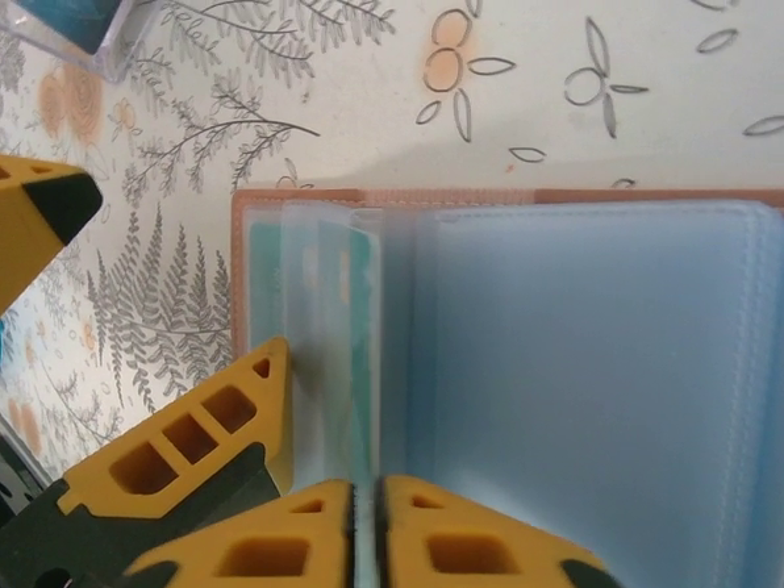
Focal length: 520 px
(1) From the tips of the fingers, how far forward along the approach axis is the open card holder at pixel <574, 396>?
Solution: Something like 0.013 metres.
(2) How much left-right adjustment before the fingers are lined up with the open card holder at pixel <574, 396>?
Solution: About 0.040 metres to the right.
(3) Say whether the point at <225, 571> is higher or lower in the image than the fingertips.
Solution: The point at <225, 571> is lower in the image.
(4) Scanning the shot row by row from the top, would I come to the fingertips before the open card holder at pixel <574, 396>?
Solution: No.
